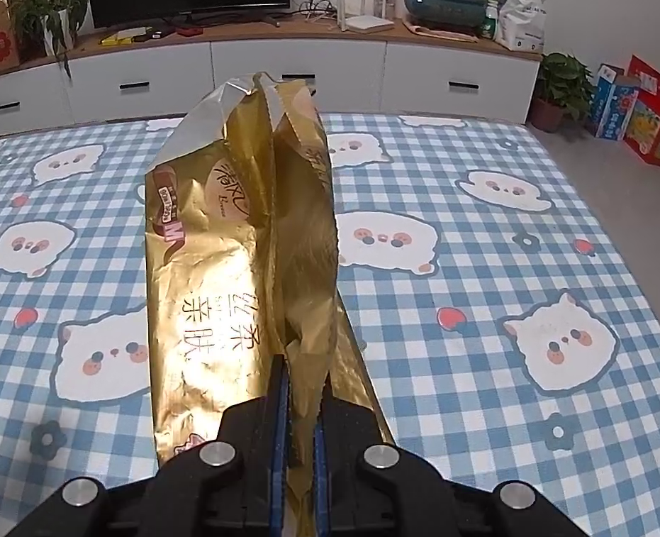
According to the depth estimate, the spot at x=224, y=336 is 156 mm from the camera.
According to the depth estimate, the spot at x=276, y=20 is 1339 mm from the camera.
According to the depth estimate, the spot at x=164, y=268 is 172 mm from the camera.
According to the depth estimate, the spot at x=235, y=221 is 176 mm from the camera.
